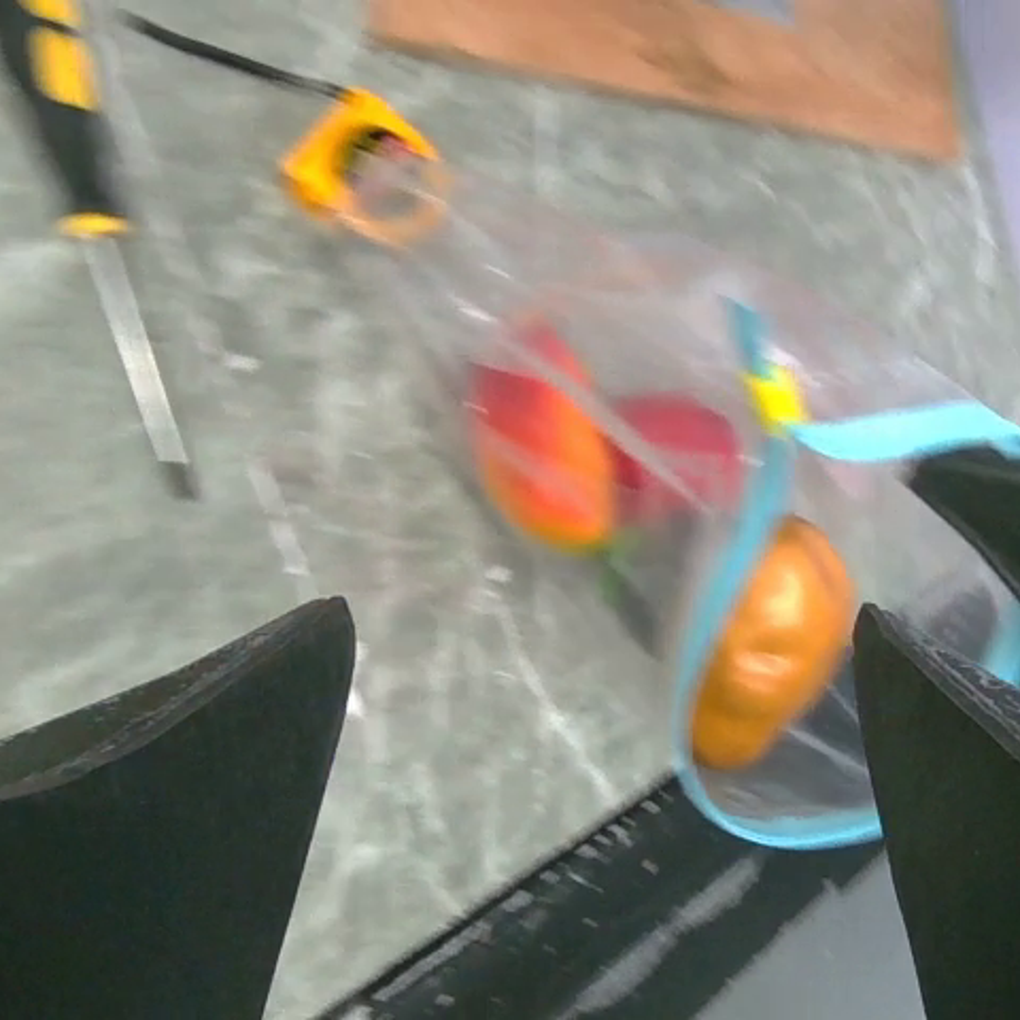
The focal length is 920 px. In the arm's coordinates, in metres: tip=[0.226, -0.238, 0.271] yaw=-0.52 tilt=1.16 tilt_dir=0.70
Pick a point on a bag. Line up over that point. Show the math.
Bag: pixel (683, 423)
Where the gripper would land: (211, 638)
Offset right in the picture: about 0.126 m
Offset up in the picture: about 0.079 m
Picture right, in the arm's axes = (cos(yaw), sin(yaw)) = (cos(-0.52), sin(-0.52)) = (0.868, -0.497)
Picture up, in the arm's axes = (-sin(yaw), cos(yaw)) = (0.497, 0.868)
Move = offset right * picture right + offset up * picture up = 0.126 * (0.868, -0.497) + 0.079 * (0.497, 0.868) = (0.149, 0.006) m
Goal = tip + move = (0.226, -0.238) + (0.149, 0.006) = (0.375, -0.232) m
Length of the move = sqrt(0.149^2 + 0.006^2) = 0.149 m
Lined up before moving (within 0.02 m)? 0.149 >= 0.02, so no
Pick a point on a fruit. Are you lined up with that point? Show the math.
Fruit: pixel (776, 657)
Where the gripper would land: (211, 638)
Offset right in the picture: about 0.128 m
Offset up in the picture: about -0.005 m
Picture right, in the arm's axes = (cos(yaw), sin(yaw)) = (cos(-0.52), sin(-0.52)) = (0.868, -0.497)
Picture up, in the arm's axes = (-sin(yaw), cos(yaw)) = (0.497, 0.868)
Move = offset right * picture right + offset up * picture up = 0.128 * (0.868, -0.497) + (-0.005) * (0.497, 0.868) = (0.109, -0.068) m
Goal = tip + move = (0.226, -0.238) + (0.109, -0.068) = (0.335, -0.306) m
Length of the move = sqrt(0.109^2 + (-0.068)^2) = 0.128 m
Lined up (within 0.02 m)? 0.128 >= 0.02, so no
